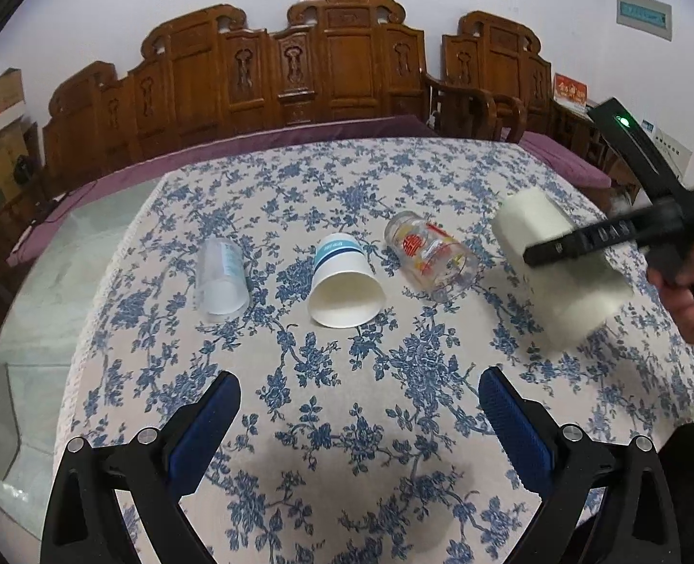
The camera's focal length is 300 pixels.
**Question:** Is the point at x=398, y=398 or is the point at x=217, y=75 the farther one from the camera?
**Answer:** The point at x=217, y=75

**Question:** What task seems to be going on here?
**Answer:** Someone seems to be using hand-held grippers to pick up or arrange the cups on the table.

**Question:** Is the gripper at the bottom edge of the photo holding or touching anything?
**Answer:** No, its jaws are open with nothing between them.

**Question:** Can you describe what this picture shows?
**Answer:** A gripper's dark jaws reach over a table with a blue-flowered cloth, where cups lie on their sides and another black gripper device is at a pale cylindrical object on the right, with carved wooden seating behind.

**Question:** Range to the point at x=469, y=181?
**Answer:** Approx. 52.1 cm

**Question:** For the point at x=427, y=232 and the tablecloth seen at x=361, y=443, which is farther from the camera?
**Answer:** The point at x=427, y=232

